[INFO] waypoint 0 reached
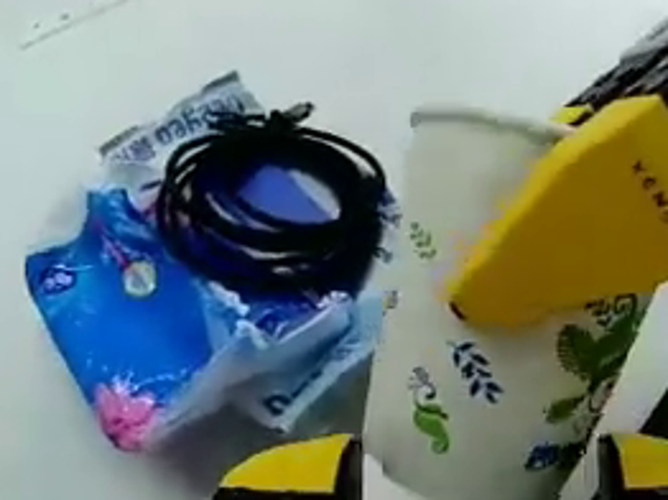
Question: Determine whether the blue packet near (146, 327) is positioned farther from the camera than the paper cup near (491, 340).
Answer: yes

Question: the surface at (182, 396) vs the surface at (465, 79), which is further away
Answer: surface at (465, 79)

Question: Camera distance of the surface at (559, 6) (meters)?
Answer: 0.435

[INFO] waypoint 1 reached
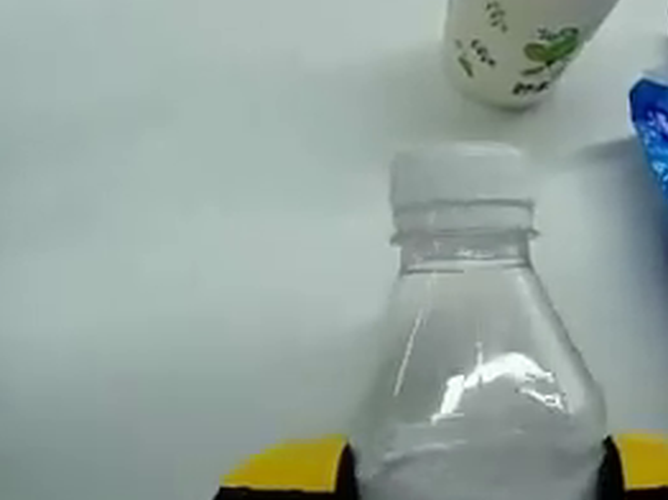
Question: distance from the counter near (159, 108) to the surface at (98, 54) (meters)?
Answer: 0.052

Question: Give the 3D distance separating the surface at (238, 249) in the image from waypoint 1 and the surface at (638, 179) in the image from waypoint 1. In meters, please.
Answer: 0.164

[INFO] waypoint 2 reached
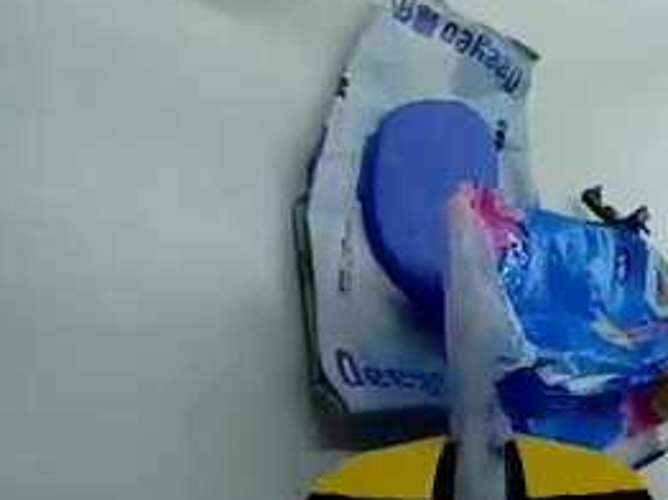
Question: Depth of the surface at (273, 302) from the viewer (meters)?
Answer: 0.197

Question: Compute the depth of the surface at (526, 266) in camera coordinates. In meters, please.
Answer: 0.153

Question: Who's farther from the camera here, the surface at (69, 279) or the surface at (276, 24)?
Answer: surface at (276, 24)

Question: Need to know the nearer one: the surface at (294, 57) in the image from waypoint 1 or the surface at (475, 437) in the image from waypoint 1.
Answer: surface at (475, 437) in the image from waypoint 1

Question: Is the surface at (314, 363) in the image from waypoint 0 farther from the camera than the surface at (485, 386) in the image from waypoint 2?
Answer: yes

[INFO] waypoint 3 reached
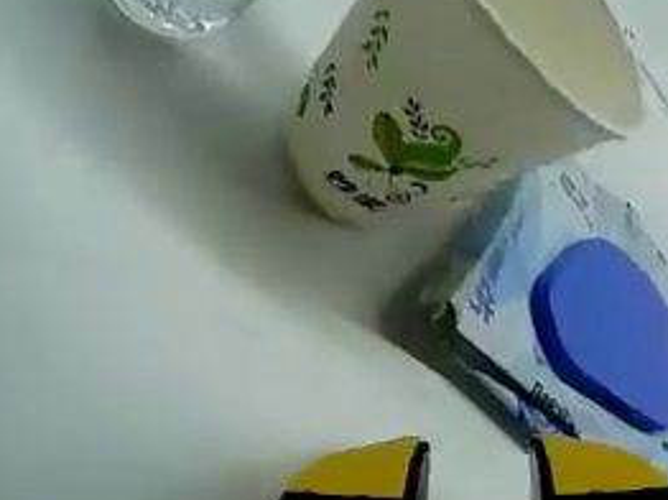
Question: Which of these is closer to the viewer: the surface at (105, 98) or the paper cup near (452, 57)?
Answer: paper cup near (452, 57)

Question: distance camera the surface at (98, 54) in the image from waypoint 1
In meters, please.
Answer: 0.228

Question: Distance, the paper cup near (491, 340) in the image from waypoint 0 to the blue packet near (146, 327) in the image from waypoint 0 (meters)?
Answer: 0.159

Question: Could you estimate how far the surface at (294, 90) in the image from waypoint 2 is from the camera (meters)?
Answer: 0.226

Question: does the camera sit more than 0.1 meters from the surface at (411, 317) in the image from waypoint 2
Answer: yes

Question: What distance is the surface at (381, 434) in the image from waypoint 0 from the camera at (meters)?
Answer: 0.114

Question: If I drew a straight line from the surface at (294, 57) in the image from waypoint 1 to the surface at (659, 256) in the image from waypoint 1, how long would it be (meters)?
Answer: 0.175

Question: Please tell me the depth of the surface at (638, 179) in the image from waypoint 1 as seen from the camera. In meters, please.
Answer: 0.198

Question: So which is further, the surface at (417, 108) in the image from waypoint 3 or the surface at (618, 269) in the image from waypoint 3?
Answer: surface at (618, 269) in the image from waypoint 3

